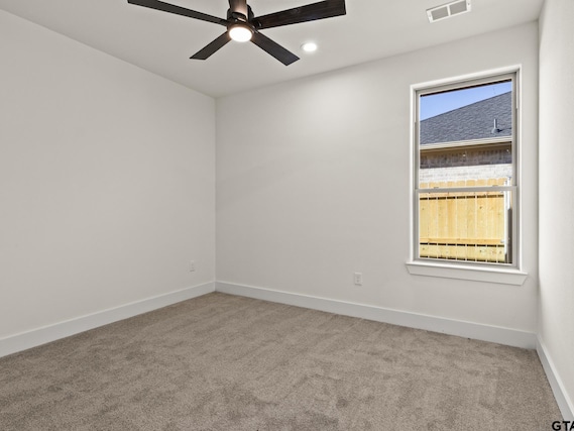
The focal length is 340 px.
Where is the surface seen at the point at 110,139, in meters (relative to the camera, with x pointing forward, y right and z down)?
(3.39, -1.79, -0.77)

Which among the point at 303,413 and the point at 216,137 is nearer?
the point at 303,413

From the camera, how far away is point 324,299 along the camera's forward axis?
12.5 feet

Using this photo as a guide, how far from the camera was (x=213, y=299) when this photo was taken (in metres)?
4.25

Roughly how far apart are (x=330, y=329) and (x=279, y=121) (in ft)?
8.11

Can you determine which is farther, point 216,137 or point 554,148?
point 216,137

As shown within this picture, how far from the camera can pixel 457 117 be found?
3.25m

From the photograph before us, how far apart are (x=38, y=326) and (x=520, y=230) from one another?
4167mm

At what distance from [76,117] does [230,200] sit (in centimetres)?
201

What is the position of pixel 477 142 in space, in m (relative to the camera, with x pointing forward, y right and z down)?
(3.14, 1.77, -0.67)

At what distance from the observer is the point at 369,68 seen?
139 inches

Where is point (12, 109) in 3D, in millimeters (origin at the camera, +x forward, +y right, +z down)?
(2663, -2198, -848)

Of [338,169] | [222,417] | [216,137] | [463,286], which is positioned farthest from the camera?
[216,137]

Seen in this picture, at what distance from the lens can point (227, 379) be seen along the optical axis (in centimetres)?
227

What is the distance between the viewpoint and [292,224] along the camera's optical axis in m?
4.04

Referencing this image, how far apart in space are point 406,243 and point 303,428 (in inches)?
82.6

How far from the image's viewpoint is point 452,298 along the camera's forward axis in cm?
311

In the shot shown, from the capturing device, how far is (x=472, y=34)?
2988mm

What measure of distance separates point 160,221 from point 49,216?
1186 millimetres

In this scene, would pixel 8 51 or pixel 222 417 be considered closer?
pixel 222 417

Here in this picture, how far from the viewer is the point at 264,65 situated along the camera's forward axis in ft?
11.8

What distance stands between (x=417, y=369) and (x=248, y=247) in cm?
254

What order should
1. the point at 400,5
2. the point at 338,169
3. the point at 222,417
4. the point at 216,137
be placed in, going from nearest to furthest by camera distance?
the point at 222,417
the point at 400,5
the point at 338,169
the point at 216,137
